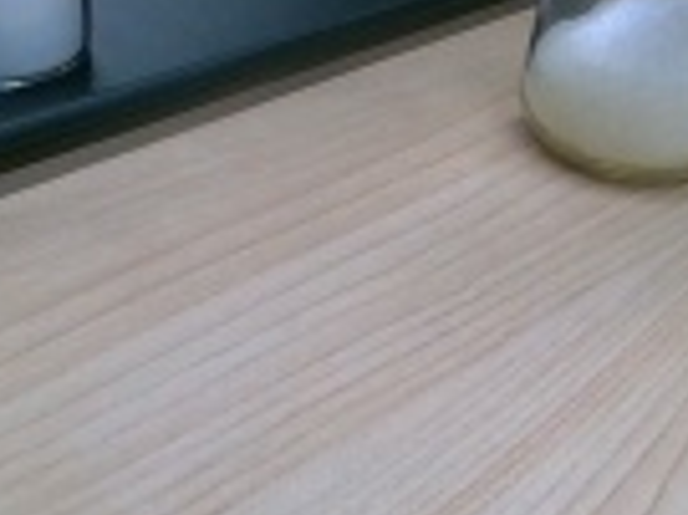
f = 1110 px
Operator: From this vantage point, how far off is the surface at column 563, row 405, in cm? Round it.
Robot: 24
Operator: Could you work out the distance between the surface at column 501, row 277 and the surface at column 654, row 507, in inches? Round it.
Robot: 3
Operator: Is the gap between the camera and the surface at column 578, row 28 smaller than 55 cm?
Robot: Yes
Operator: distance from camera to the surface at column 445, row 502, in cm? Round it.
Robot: 21
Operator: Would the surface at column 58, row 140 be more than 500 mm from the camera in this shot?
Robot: No
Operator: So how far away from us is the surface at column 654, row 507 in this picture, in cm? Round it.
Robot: 22
